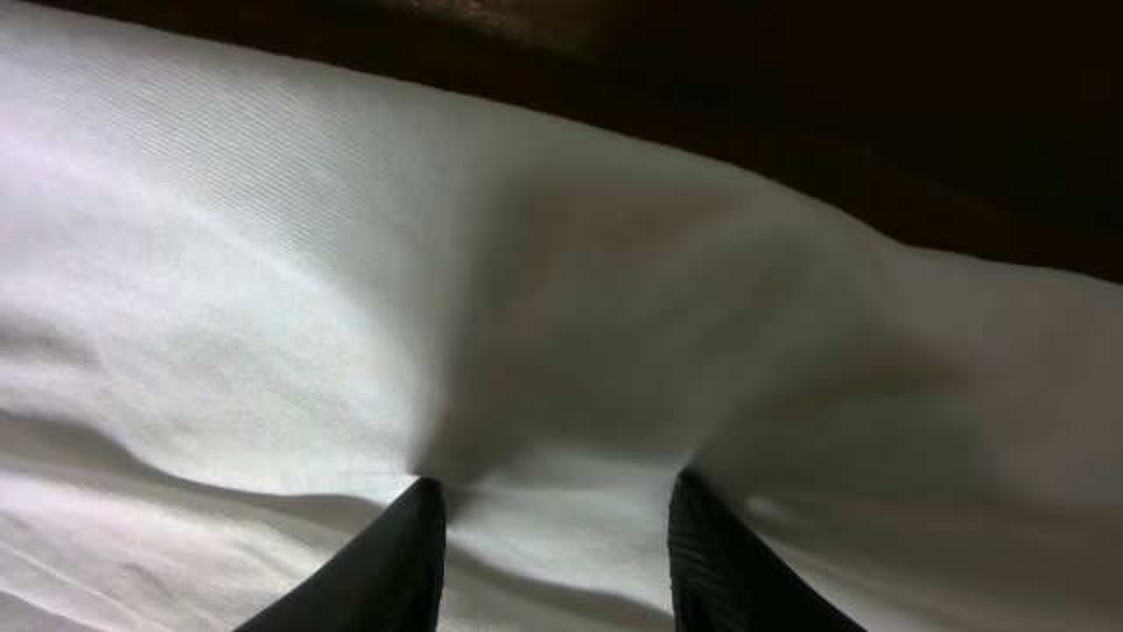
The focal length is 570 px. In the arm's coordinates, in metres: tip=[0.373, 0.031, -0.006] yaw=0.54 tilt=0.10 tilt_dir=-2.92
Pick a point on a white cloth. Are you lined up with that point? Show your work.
White cloth: at (364, 280)
Where the gripper would land: (558, 502)
Gap right in the picture: about -0.028 m
Gap up in the picture: about 0.040 m
Picture right, in the arm's axes = (cos(yaw), sin(yaw)) = (cos(0.54), sin(0.54)) = (0.858, 0.514)
Picture up, in the arm's axes = (-sin(yaw), cos(yaw)) = (-0.514, 0.858)
Move = gap right * picture right + gap up * picture up = -0.028 * (0.858, 0.514) + 0.040 * (-0.514, 0.858) = (-0.045, 0.020) m
Goal = tip + move = (0.373, 0.031) + (-0.045, 0.020) = (0.328, 0.051) m
Distance to move = sqrt((-0.045)^2 + 0.020^2) = 0.049 m
Lined up (within 0.02 m)? 0.049 >= 0.02, so no
